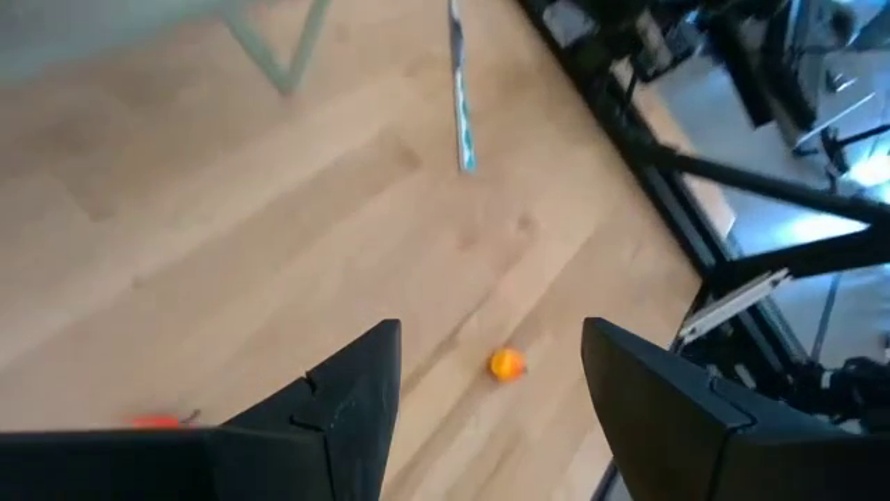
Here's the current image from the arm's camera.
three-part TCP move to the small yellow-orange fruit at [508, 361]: 1.8 in right, 7.2 in down, 10.6 in forward
